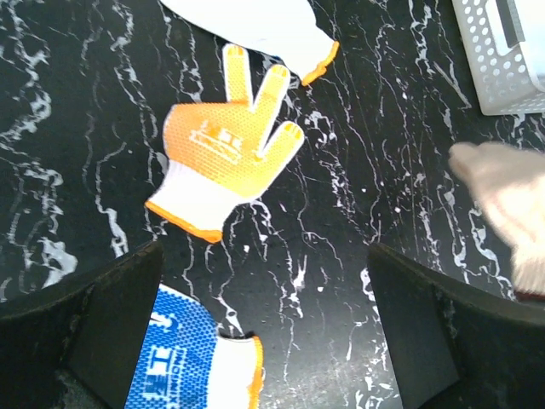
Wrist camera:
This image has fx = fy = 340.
Which way to the beige glove seen at (x=502, y=175) from the tool tip, left or right? -> right
How far in the gripper's pointing direction does the yellow glove seen at (x=224, y=164) lie beyond the fingertips? Give it in centimeters. -> 16cm
Is it a move to the right to line the TCP up with the yellow glove seen at (x=224, y=164)? -> no
Are my fingertips within 10cm of the white glove seen at (x=278, y=27)? -> no
